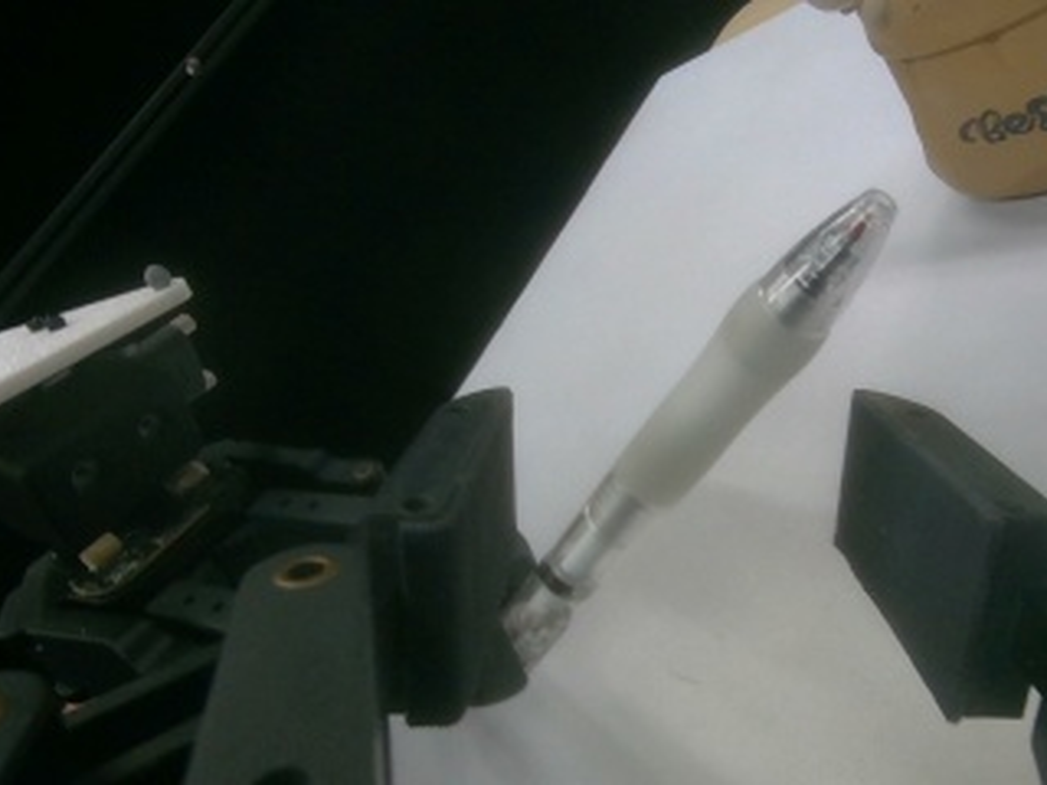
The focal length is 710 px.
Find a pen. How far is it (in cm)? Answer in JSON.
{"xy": [767, 341], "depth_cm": 8.4}
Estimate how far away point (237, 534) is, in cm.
18.9
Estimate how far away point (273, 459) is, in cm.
20.3
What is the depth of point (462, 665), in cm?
7.6
